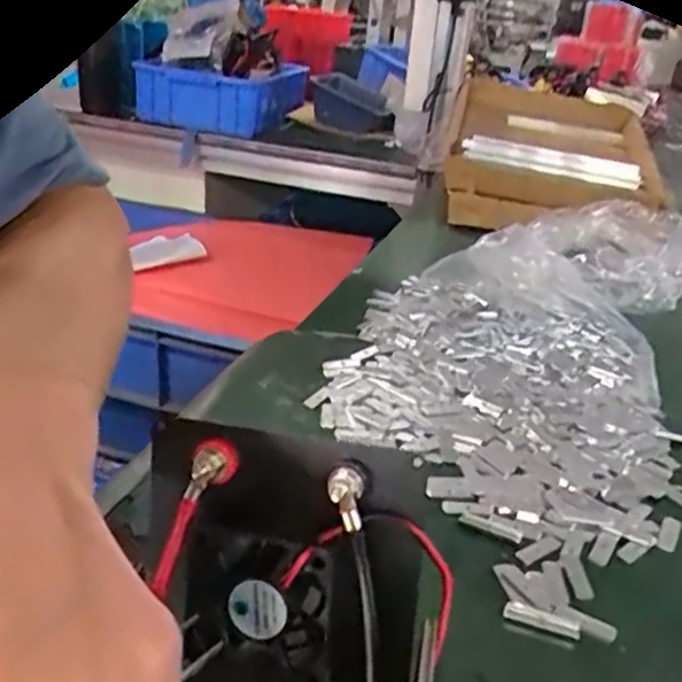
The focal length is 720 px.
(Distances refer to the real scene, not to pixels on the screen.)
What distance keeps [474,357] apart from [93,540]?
344 mm

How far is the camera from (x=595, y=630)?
0.295m

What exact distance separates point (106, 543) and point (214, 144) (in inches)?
37.94

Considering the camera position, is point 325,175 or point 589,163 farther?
point 325,175

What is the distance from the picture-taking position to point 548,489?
37.7 centimetres

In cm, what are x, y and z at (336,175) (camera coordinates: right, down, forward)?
(-0.6, -23.5, 102.7)

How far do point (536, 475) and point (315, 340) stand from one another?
0.575 feet

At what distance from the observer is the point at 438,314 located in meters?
0.543

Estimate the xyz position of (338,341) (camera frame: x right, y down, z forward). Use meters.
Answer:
(-0.002, 0.000, 0.504)

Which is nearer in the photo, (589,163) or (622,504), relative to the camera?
(622,504)

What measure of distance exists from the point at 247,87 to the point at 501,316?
0.640 meters

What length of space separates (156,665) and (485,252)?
1.634 ft

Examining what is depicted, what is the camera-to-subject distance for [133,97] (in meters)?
1.061

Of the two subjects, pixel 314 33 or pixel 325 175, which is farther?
pixel 314 33

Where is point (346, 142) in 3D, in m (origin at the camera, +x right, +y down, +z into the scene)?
(0.007, -0.287, 1.050)

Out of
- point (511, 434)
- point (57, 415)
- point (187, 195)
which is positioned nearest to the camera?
point (57, 415)

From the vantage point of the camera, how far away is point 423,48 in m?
0.880

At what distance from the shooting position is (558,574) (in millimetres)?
323

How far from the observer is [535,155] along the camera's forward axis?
30.69 inches

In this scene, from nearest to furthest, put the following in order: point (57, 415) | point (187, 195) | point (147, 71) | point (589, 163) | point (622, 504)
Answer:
point (57, 415) → point (622, 504) → point (589, 163) → point (147, 71) → point (187, 195)

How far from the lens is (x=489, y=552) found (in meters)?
0.335

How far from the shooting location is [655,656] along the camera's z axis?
28.6cm

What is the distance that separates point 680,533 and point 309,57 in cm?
106.7
